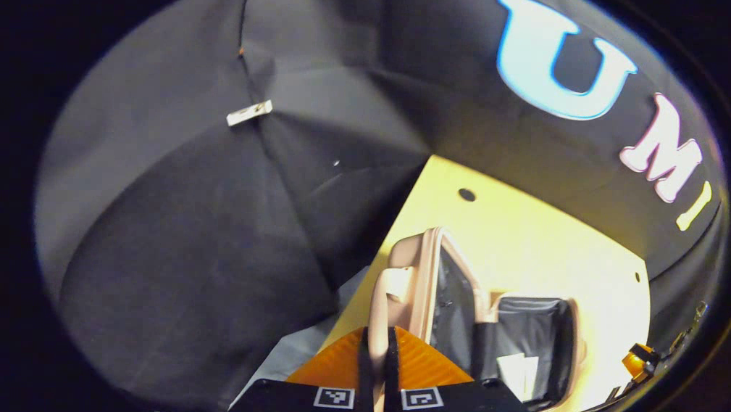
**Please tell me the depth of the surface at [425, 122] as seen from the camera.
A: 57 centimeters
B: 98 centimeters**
A

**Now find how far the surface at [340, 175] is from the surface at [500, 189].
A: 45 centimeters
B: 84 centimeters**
A

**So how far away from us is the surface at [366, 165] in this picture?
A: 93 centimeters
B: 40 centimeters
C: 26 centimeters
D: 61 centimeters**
D

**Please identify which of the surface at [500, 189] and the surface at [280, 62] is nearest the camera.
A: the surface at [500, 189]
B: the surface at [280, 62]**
B

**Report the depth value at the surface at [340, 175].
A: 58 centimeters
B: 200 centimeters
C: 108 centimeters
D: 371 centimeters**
A

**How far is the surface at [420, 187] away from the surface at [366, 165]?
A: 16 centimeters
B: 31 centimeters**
A

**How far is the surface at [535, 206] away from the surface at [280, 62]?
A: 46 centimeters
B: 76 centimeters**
B

